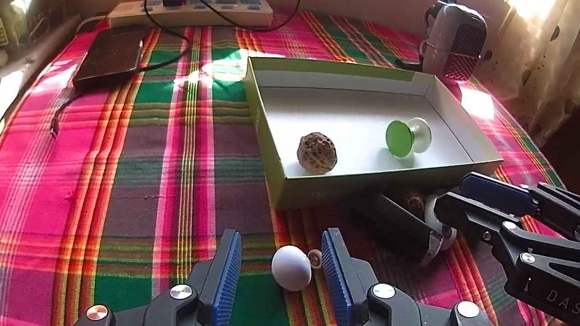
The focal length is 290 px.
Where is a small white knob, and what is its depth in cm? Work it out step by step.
Location: (291, 267)
Edge pixels: (271, 264), (312, 272)
Size in pixels = √((312 − 271)² + (272 − 264)²) = 42 px
Actual size ≈ 2.2 cm
Distance = focal length × actual size ÷ size in pixels = 290 × 2.2 ÷ 42 = 15.2 cm
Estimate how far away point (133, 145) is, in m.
0.21
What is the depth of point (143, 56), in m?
0.30
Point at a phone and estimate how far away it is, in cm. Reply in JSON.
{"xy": [111, 58], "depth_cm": 26.6}
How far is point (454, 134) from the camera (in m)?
0.29
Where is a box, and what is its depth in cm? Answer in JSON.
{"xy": [280, 169], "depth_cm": 16.9}
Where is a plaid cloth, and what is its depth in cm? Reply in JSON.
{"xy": [95, 201], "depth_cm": 16.6}
